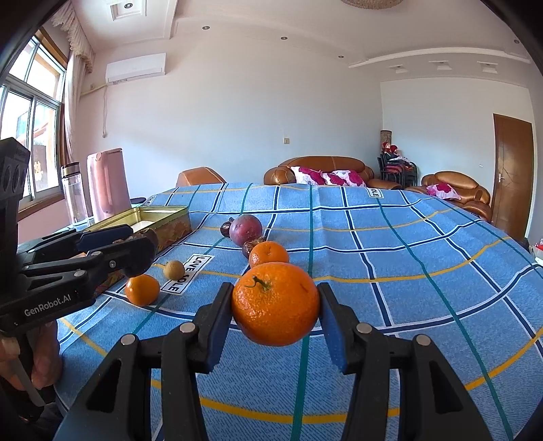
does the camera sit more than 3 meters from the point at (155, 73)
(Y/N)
N.

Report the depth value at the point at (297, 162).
2.82 meters.

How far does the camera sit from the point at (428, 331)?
0.13 meters.

